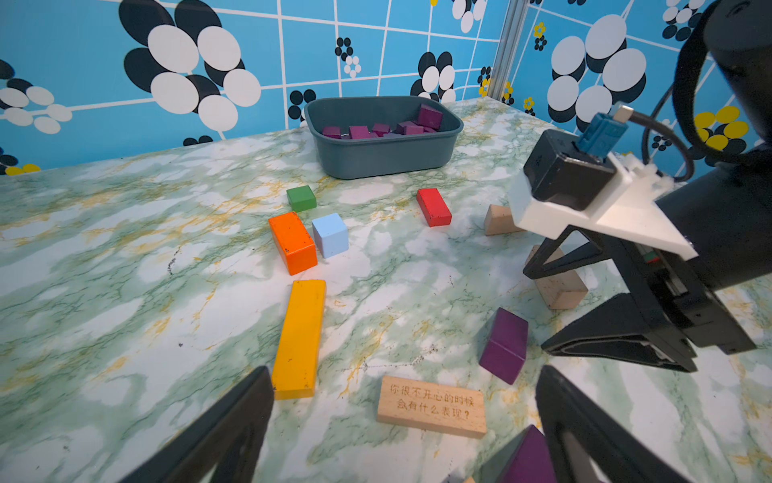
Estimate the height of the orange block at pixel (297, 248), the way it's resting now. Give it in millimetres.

Its top is 30 millimetres up.

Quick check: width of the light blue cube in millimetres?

About 35 millimetres, judging by the image.

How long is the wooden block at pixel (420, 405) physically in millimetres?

74 millimetres or so.

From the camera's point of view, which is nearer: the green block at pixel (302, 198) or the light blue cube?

The light blue cube.

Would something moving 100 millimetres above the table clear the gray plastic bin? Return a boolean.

true

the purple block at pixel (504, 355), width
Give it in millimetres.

Looks like 30 millimetres.

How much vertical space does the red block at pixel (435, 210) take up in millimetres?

It's 15 millimetres tall.

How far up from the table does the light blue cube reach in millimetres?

It stands 31 millimetres high.

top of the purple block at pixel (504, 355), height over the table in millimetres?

Its top is 23 millimetres up.

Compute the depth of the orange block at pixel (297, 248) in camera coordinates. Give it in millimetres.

264 millimetres, roughly.

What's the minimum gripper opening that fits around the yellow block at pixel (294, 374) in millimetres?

I'd estimate 31 millimetres.

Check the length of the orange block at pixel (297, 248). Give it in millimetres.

close to 65 millimetres

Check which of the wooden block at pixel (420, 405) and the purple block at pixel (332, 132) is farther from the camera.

It's the purple block.

